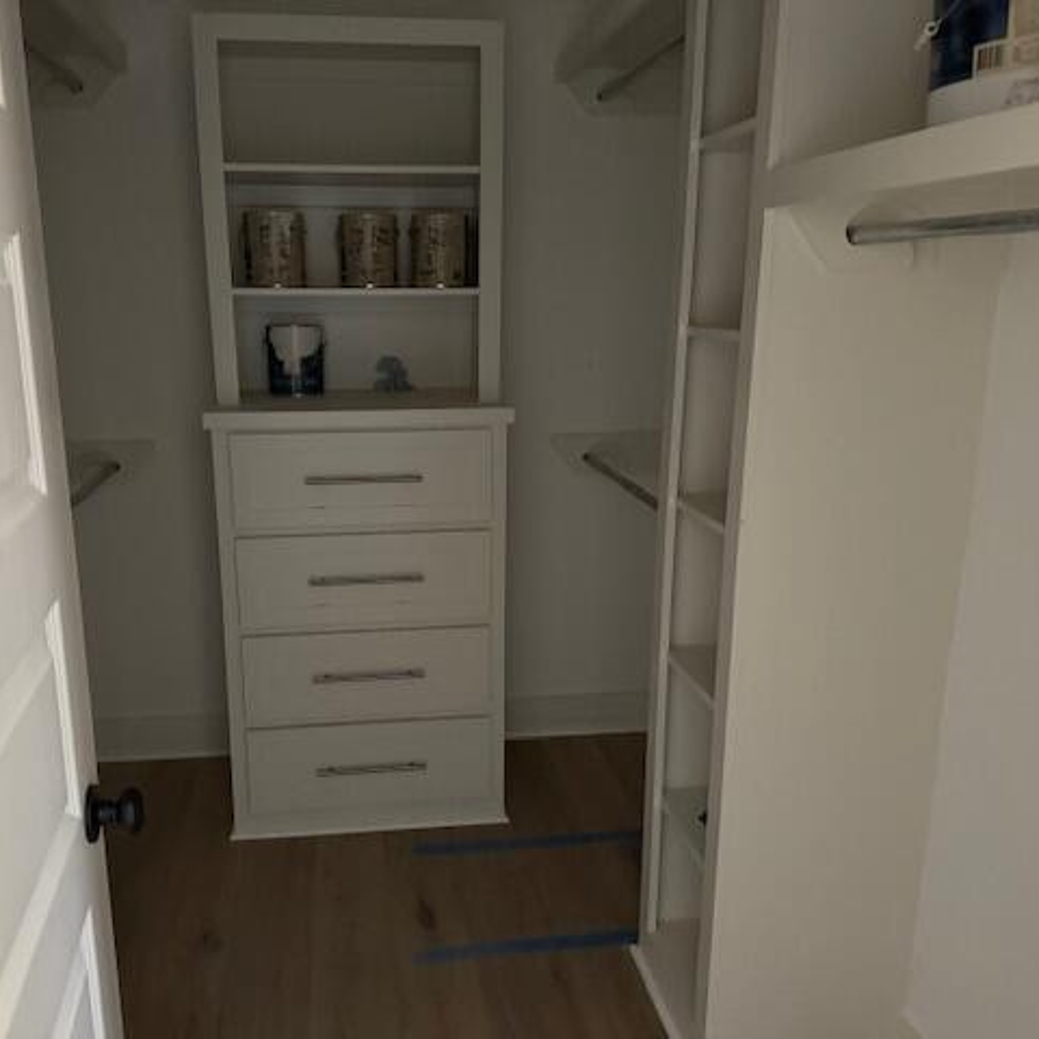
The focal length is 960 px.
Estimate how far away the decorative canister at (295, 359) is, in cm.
235.4
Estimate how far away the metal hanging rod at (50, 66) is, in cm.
210.1
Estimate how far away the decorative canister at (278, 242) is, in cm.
225.2
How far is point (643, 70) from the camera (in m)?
2.165
